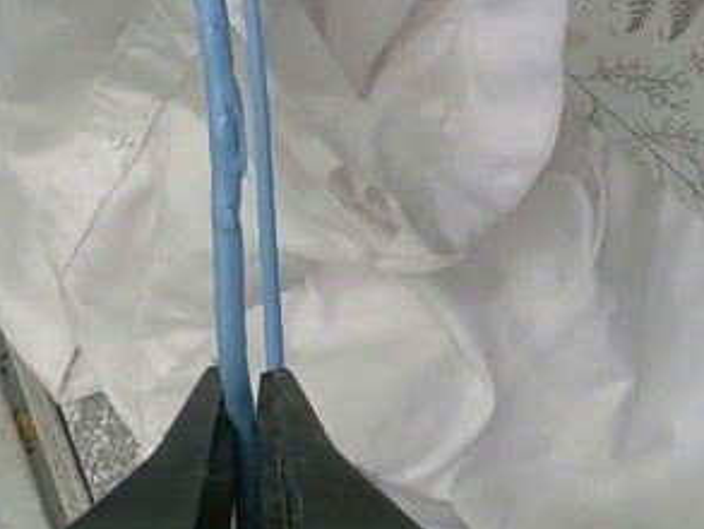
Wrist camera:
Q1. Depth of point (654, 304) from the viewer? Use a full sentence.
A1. From where the picture was taken, point (654, 304) is about 0.403 meters away.

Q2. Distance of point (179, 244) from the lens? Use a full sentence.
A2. Point (179, 244) lies at roughly 0.376 meters from the camera.

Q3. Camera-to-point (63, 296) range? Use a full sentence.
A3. The camera is separated from point (63, 296) by 0.403 meters.

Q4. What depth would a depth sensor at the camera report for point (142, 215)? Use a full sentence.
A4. Measured from the camera, point (142, 215) is 0.383 meters away.

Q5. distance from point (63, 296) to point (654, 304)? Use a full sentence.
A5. The distance separating point (63, 296) and point (654, 304) is roughly 0.251 meters.

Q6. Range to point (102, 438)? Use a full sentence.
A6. The camera is separated from point (102, 438) by 0.403 meters.

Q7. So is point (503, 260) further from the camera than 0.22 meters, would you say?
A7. Yes

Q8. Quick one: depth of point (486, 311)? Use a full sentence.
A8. From the viewpoint of this photo, point (486, 311) is 0.371 meters away.

